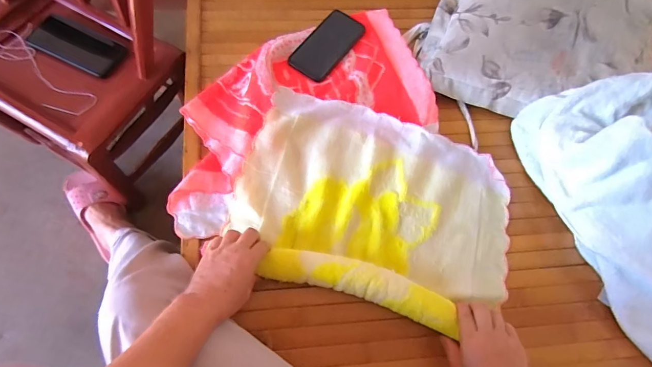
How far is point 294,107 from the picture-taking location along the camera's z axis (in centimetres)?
59.8

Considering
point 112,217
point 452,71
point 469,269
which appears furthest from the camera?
point 112,217

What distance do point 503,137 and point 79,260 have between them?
900 mm

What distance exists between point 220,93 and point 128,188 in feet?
1.085

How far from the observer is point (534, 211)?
0.646 metres

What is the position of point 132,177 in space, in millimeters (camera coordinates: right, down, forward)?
(-418, -12, 776)

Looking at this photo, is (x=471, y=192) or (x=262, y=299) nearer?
(x=262, y=299)

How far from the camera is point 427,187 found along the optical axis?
1.977ft

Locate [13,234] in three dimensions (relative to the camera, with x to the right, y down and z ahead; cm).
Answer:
(-71.0, 11.5, 80.1)

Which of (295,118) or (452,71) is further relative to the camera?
(452,71)

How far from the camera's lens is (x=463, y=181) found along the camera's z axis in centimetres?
61.6

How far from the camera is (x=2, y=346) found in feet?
2.291

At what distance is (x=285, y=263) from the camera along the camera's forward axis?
503 mm

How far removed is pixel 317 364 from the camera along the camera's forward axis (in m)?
0.500

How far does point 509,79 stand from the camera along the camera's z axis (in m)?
0.640

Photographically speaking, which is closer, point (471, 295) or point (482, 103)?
point (471, 295)

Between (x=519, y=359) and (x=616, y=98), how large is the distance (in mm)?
423

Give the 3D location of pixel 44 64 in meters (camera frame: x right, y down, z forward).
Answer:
(-0.512, -0.217, 0.641)

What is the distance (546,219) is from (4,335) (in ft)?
3.406

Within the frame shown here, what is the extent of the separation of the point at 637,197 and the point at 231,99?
61.9cm

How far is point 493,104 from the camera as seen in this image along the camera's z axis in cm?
66.7

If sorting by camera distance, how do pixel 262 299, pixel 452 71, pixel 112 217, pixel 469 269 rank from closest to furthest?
1. pixel 262 299
2. pixel 469 269
3. pixel 452 71
4. pixel 112 217

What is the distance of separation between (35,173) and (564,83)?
110.8cm
